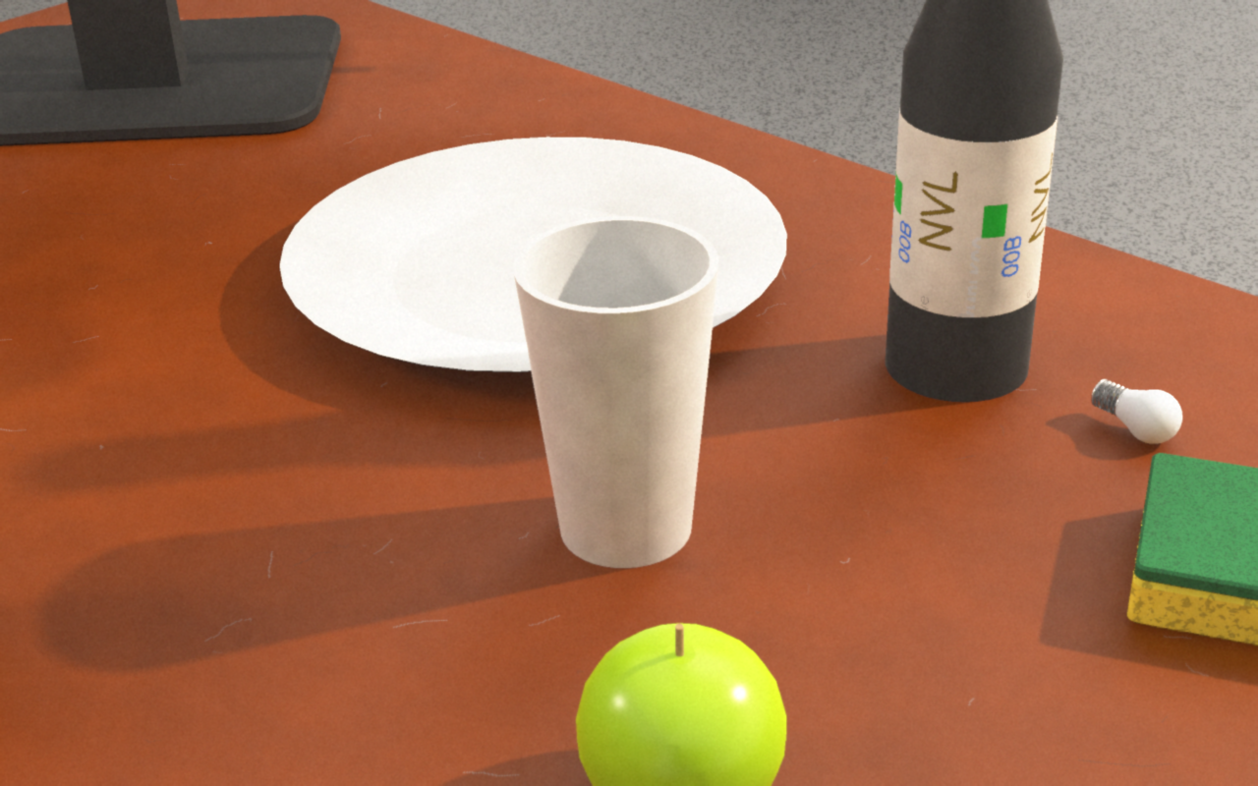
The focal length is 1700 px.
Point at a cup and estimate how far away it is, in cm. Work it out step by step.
Position in the image: (620, 378)
Edge pixels: (615, 216), (615, 567)
Apparent size = 567 - 216 = 351 px
True size ~ 12.5 cm
Distance from the camera = focal length * true size / apparent size = 1700 * 12.5 / 351 = 60.5 cm
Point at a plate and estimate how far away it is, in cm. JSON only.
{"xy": [466, 227], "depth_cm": 83.6}
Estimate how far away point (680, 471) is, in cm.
59.5
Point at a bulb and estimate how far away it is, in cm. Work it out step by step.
Position in the image: (1140, 411)
Edge pixels: (1092, 404), (1180, 422)
Apparent size = sqrt((1180 - 1092)**2 + (422 - 404)**2) = 90 px
True size ~ 3.6 cm
Distance from the camera = focal length * true size / apparent size = 1700 * 3.6 / 90 = 68.0 cm
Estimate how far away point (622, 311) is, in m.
0.543
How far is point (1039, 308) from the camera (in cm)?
76.0
